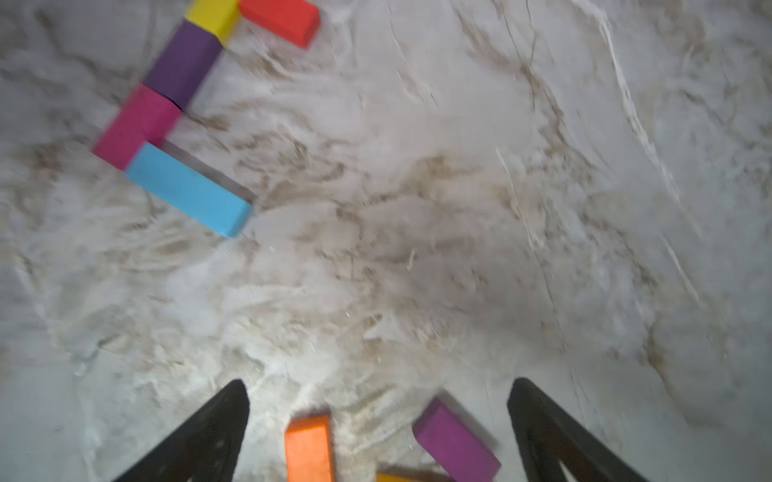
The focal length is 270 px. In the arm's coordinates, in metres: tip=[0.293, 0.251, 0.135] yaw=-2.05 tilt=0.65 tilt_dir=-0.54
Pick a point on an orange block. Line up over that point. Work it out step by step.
Orange block: at (306, 437)
Spot straight below the gripper: (375, 339)
Gap right in the picture ~ -0.046 m
Gap up in the picture ~ -0.057 m
Picture right, in the arm's axes = (cos(yaw), sin(yaw)) = (cos(-2.05), sin(-2.05)) = (-0.461, -0.887)
Picture up, in the arm's axes = (-sin(yaw), cos(yaw)) = (0.887, -0.461)
Move = gap right * picture right + gap up * picture up = -0.046 * (-0.461, -0.887) + (-0.057) * (0.887, -0.461) = (-0.029, 0.067) m
Goal = tip + move = (0.293, 0.251) + (-0.029, 0.067) = (0.264, 0.318) m
Length of the move = sqrt((-0.029)**2 + 0.067**2) = 0.073 m
Already lined up (within 0.02 m)? 0.073 >= 0.02, so no
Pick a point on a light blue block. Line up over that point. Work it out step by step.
Light blue block: at (157, 171)
Spot straight below the gripper: (375, 339)
Gap right in the picture ~ -0.162 m
Gap up in the picture ~ 0.114 m
Picture right, in the arm's axes = (cos(yaw), sin(yaw)) = (cos(-2.05), sin(-2.05)) = (-0.461, -0.887)
Picture up, in the arm's axes = (-sin(yaw), cos(yaw)) = (0.887, -0.461)
Move = gap right * picture right + gap up * picture up = -0.162 * (-0.461, -0.887) + 0.114 * (0.887, -0.461) = (0.176, 0.091) m
Goal = tip + move = (0.293, 0.251) + (0.176, 0.091) = (0.469, 0.342) m
Length of the move = sqrt(0.176**2 + 0.091**2) = 0.198 m
Already lined up (within 0.02 m)? 0.198 >= 0.02, so no
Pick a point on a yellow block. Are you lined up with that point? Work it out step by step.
Yellow block: at (213, 17)
Spot straight below the gripper: (375, 339)
Gap right in the picture ~ -0.133 m
Gap up in the picture ~ 0.236 m
Picture right, in the arm's axes = (cos(yaw), sin(yaw)) = (cos(-2.05), sin(-2.05)) = (-0.461, -0.887)
Picture up, in the arm's axes = (-sin(yaw), cos(yaw)) = (0.887, -0.461)
Move = gap right * picture right + gap up * picture up = -0.133 * (-0.461, -0.887) + 0.236 * (0.887, -0.461) = (0.271, 0.009) m
Goal = tip + move = (0.293, 0.251) + (0.271, 0.009) = (0.564, 0.260) m
Length of the move = sqrt(0.271**2 + 0.009**2) = 0.271 m
Lined up (within 0.02 m)? 0.271 >= 0.02, so no
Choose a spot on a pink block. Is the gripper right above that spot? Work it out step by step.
Pink block: at (148, 116)
Spot straight below the gripper: (375, 339)
Gap right in the picture ~ -0.172 m
Gap up in the picture ~ 0.154 m
Picture right, in the arm's axes = (cos(yaw), sin(yaw)) = (cos(-2.05), sin(-2.05)) = (-0.461, -0.887)
Picture up, in the arm's axes = (-sin(yaw), cos(yaw)) = (0.887, -0.461)
Move = gap right * picture right + gap up * picture up = -0.172 * (-0.461, -0.887) + 0.154 * (0.887, -0.461) = (0.216, 0.082) m
Goal = tip + move = (0.293, 0.251) + (0.216, 0.082) = (0.509, 0.333) m
Length of the move = sqrt(0.216**2 + 0.082**2) = 0.231 m
Lined up (within 0.02 m)? 0.231 >= 0.02, so no
